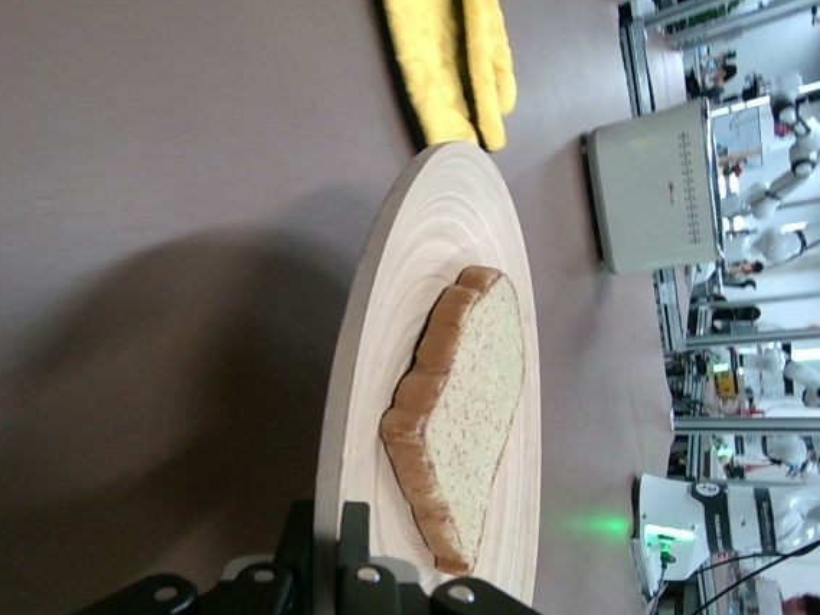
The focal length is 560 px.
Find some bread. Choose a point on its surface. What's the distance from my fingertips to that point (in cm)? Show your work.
Where the fingertips would meet: pixel (328, 555), depth ≈ 16.4 cm
Bread: pixel (482, 395), depth ≈ 27.1 cm
Ahead = object depth - fingertip depth = 27.1 - 16.4 = 10.7 cm
Right of the fingertips ≈ 6.8 cm
Down from the fingertips ≈ -3.8 cm
Straight-line distance = sqrt(ahead^2 + right^2 + down^2) = sqrt(10.7^2 + 6.8^2 + (-3.8)^2) = 13.2 cm
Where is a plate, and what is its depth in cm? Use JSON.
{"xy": [433, 281], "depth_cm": 24.8}
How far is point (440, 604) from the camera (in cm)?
10.9
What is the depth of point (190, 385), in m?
0.234
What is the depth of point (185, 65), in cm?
24.7
